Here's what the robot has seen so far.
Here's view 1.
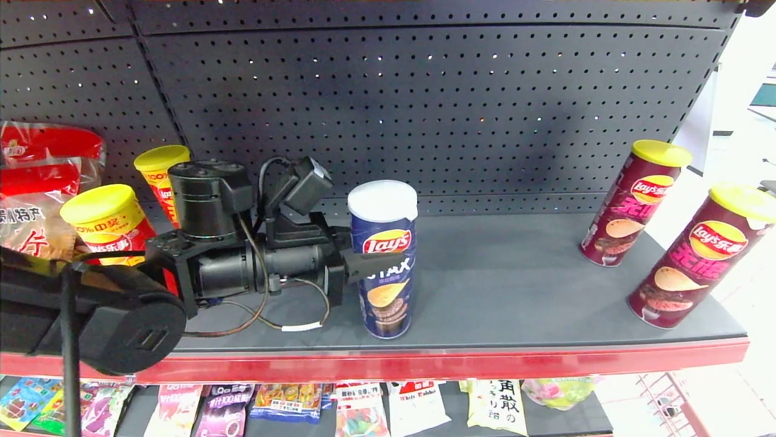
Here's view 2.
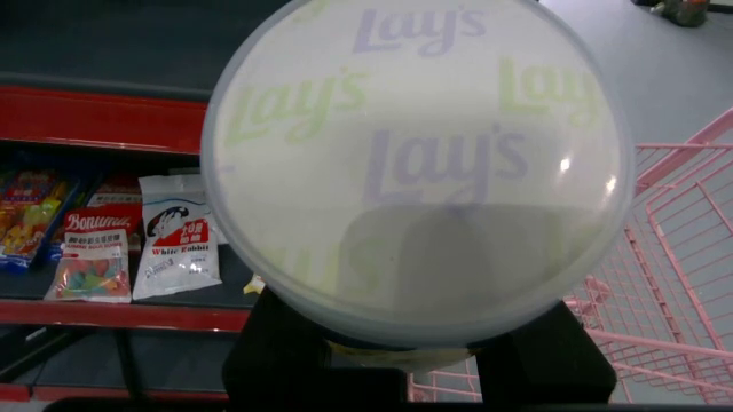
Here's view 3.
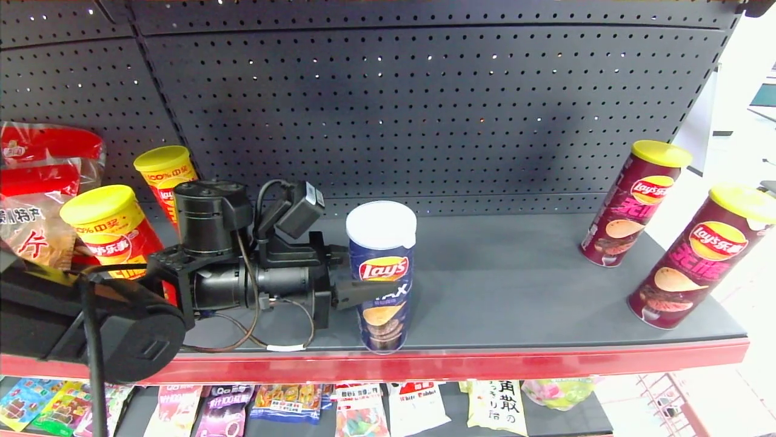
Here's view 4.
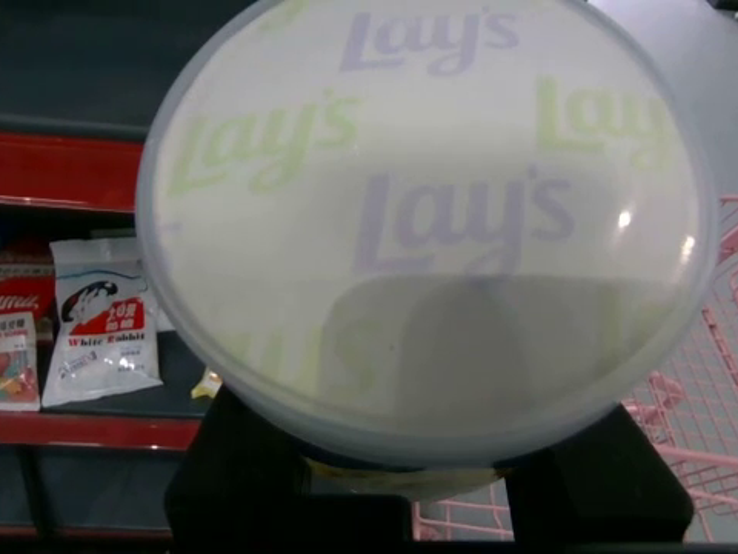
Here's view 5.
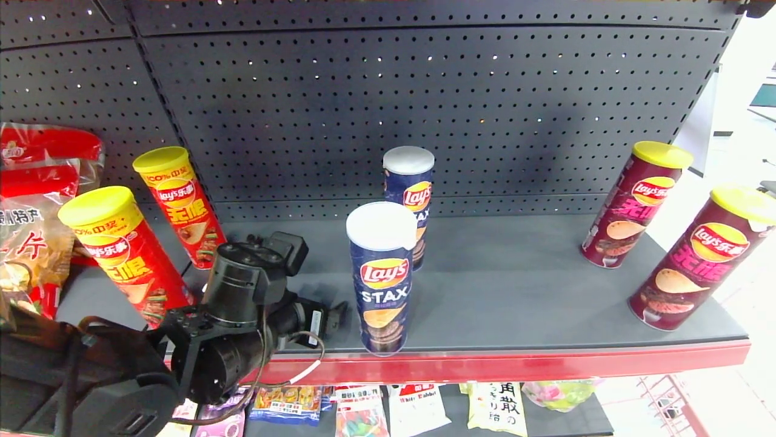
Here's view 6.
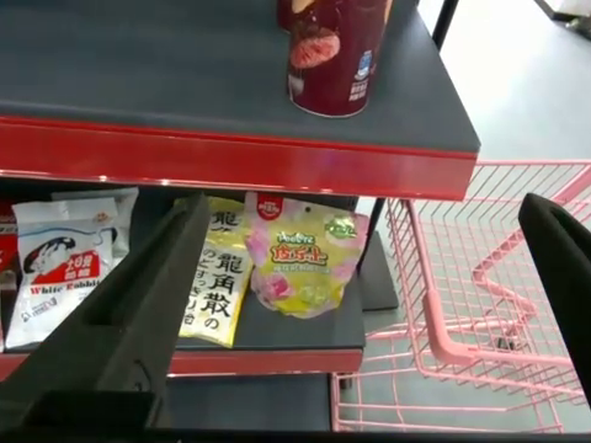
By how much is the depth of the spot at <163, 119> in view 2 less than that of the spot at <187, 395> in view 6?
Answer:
660 millimeters
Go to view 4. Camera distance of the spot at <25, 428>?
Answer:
595 millimeters
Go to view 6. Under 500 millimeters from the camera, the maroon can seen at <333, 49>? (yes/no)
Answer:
yes
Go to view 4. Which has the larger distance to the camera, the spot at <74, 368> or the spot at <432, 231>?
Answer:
the spot at <74, 368>
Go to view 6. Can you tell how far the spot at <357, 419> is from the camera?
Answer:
990 millimeters
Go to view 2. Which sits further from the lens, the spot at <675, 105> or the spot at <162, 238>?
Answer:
the spot at <675, 105>
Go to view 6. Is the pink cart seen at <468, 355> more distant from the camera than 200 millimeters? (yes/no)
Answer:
yes
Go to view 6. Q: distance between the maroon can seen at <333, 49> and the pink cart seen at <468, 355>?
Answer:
341 millimeters
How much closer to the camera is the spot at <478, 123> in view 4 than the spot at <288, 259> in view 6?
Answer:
505 millimeters
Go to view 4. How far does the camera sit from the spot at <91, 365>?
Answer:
607 millimeters
